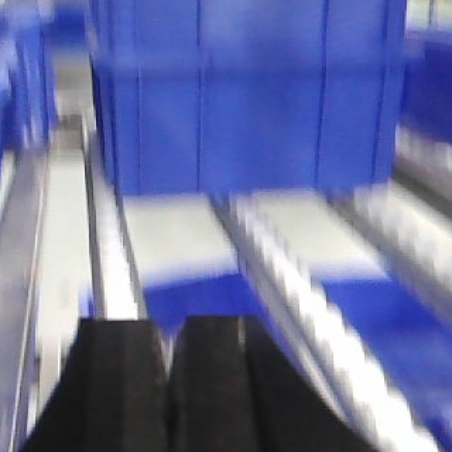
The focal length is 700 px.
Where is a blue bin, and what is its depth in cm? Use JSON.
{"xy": [247, 52], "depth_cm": 73.7}
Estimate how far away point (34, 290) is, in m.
0.53
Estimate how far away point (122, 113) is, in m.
0.74
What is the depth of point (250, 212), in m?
0.78
